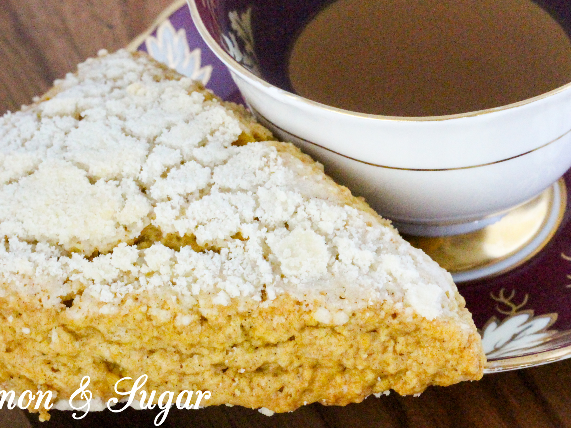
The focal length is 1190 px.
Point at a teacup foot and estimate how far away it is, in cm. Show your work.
Location: (499, 238)
Opposite edges: (437, 262), (564, 210)
Span in pixels = √((564 − 437)² + (262 − 210)²) = 137 px
True span ≈ 2.8 cm
Distance from the camera = focal length × true span / span in pixels = 1190 × 2.8 / 137 = 24.3 cm
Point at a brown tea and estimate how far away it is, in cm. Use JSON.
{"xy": [429, 49], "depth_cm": 23.9}
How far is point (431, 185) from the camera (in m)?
0.218
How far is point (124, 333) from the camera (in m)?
0.199
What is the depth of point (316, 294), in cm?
19.6
